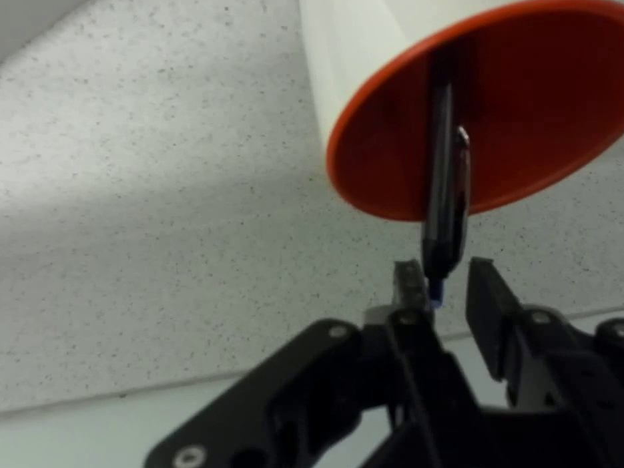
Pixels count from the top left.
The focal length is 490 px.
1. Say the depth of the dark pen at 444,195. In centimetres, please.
13.3 centimetres
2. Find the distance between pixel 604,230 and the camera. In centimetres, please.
31.2 centimetres
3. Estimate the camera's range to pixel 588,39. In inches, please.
4.4 inches
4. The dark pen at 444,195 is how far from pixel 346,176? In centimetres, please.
2.8 centimetres
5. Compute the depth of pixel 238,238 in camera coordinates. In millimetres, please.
327 millimetres
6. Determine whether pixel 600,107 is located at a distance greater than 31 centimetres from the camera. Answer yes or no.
no
